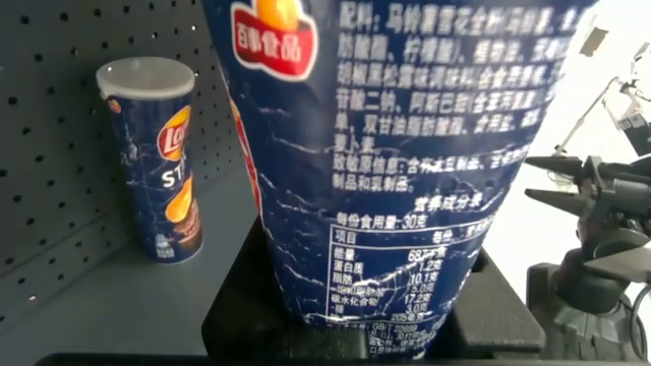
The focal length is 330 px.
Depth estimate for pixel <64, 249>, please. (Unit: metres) 0.288 m.
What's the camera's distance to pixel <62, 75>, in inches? 9.3 in.
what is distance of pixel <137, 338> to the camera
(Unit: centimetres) 29.9 cm.
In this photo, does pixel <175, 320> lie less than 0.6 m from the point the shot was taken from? Yes.
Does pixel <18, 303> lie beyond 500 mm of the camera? No.
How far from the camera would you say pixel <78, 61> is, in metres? 0.241 m.
